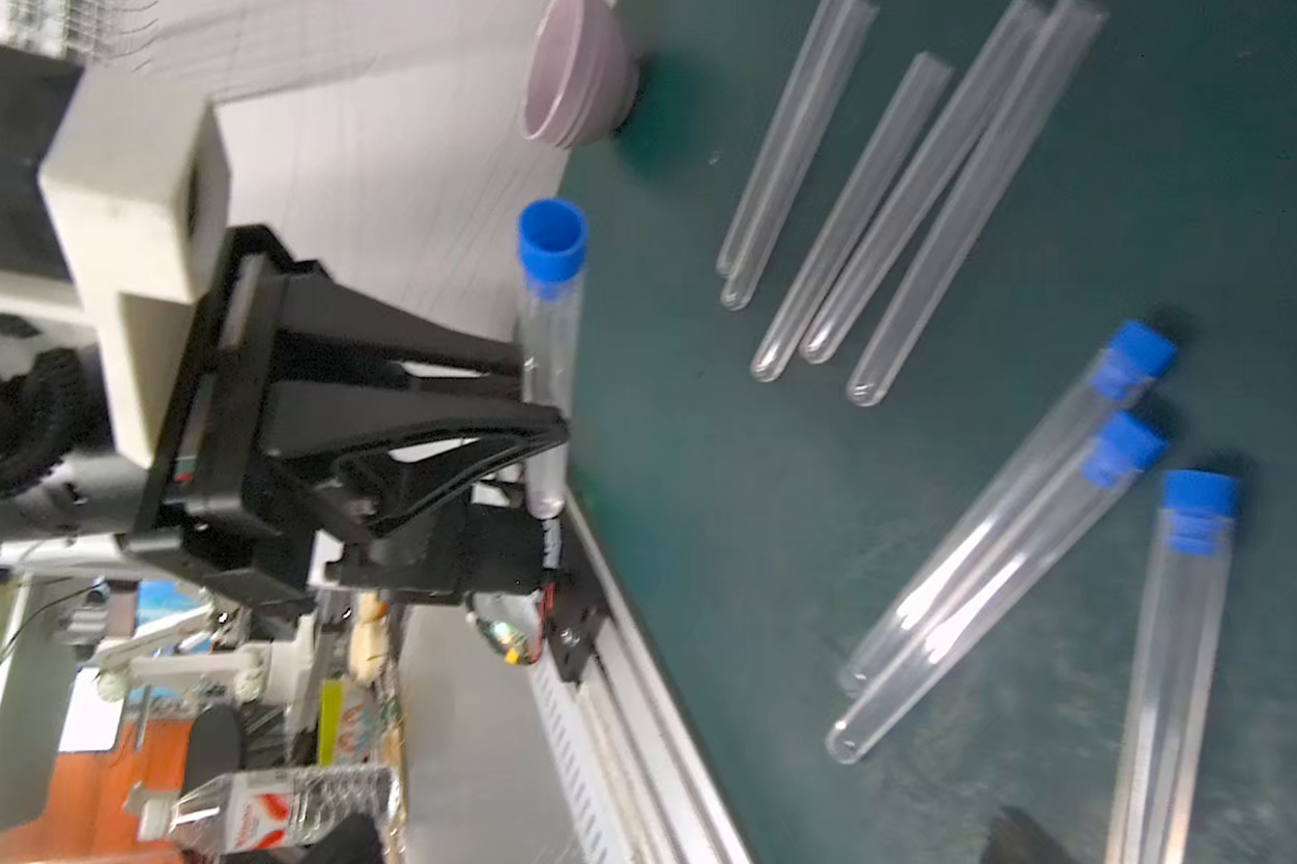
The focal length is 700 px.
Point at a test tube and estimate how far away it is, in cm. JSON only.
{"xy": [1120, 454], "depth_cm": 20.8}
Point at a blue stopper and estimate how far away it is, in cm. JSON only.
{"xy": [554, 221], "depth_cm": 17.2}
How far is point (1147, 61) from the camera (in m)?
0.229
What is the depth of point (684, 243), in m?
0.461
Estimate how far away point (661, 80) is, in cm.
52.8
